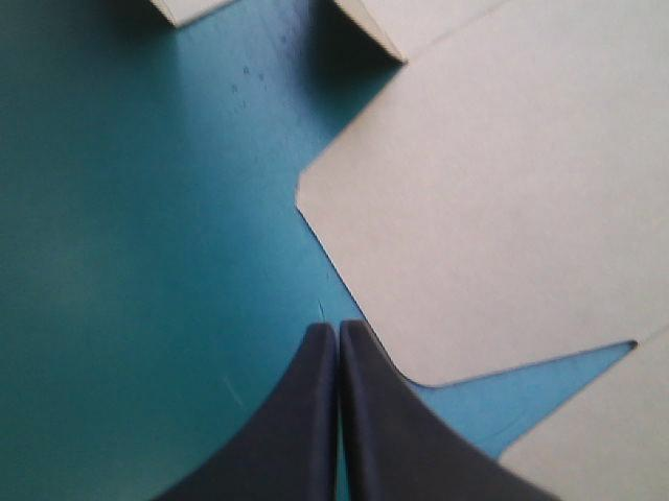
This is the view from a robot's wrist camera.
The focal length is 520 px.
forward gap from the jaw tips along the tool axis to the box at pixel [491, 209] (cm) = 14.9
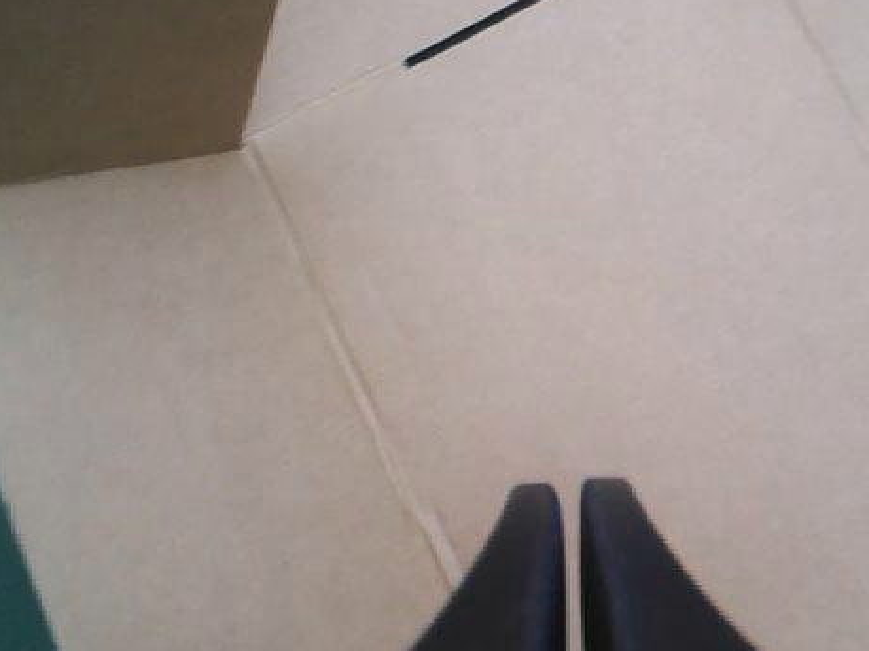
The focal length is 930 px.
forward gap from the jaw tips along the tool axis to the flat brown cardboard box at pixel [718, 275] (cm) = 18.6
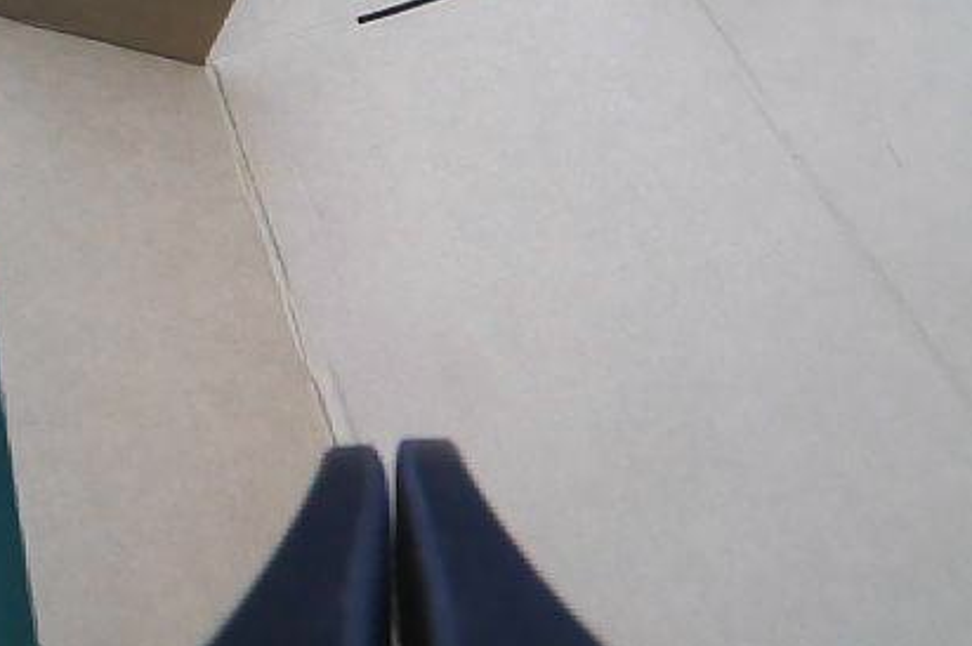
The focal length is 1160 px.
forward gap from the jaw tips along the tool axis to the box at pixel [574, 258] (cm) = 25.1
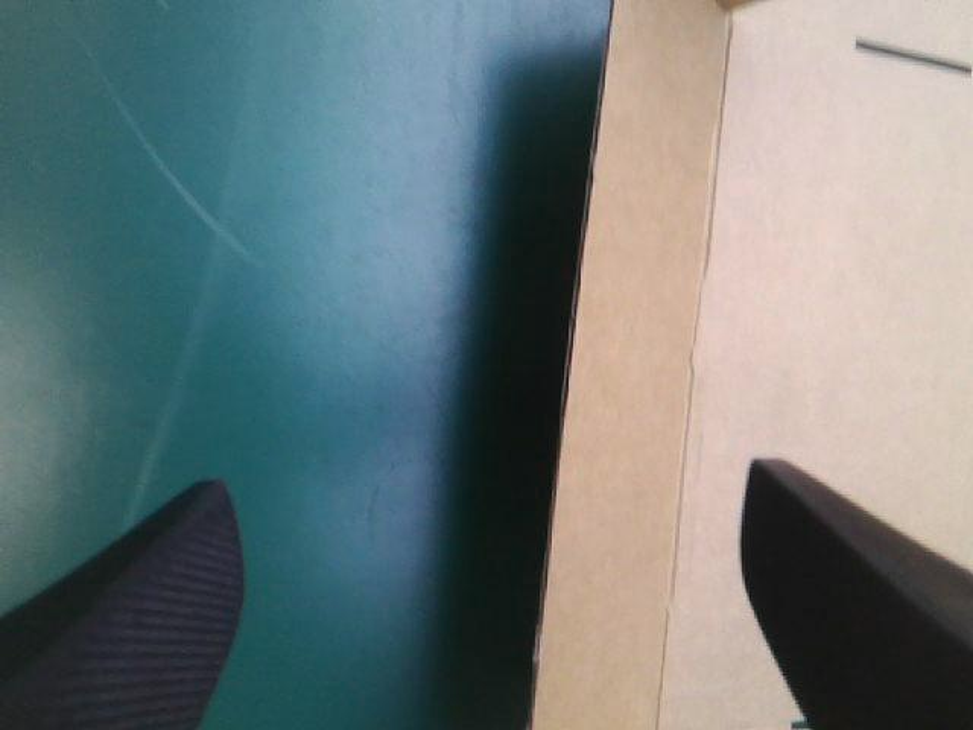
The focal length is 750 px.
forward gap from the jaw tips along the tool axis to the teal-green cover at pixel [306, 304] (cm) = 14.8
